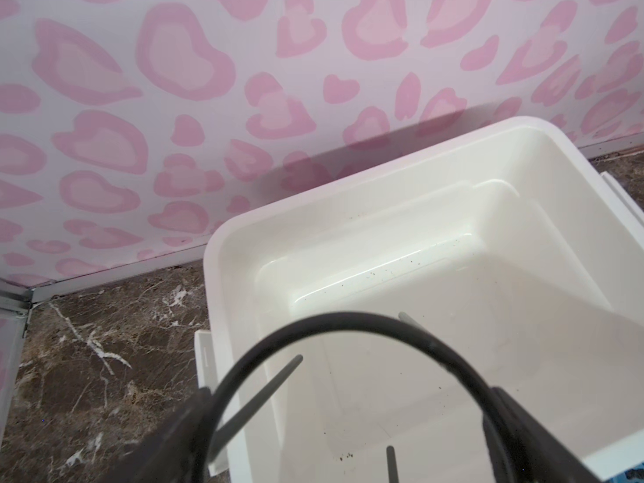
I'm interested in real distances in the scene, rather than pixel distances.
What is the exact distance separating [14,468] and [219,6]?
520 millimetres

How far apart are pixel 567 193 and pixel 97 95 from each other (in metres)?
0.406

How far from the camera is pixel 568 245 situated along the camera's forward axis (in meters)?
0.251

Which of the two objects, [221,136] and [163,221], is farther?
[163,221]

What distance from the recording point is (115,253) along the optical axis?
458 mm

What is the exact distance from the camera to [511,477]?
0.076 metres

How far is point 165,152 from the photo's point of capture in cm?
31.9

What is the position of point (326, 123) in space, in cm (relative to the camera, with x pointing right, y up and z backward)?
(0.6, 12.0, -32.1)

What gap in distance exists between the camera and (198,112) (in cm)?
28.6

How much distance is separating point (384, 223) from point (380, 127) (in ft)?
0.360

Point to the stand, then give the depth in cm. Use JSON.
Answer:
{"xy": [346, 316], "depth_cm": 7.9}

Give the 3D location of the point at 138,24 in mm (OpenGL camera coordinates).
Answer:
(-130, 146, -221)

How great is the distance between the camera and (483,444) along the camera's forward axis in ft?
0.979

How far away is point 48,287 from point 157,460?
1.858 feet

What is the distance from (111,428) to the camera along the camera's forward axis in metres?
0.380

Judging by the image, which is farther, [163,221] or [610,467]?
[163,221]

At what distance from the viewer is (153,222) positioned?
0.413 metres

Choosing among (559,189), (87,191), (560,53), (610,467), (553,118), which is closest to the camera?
(610,467)
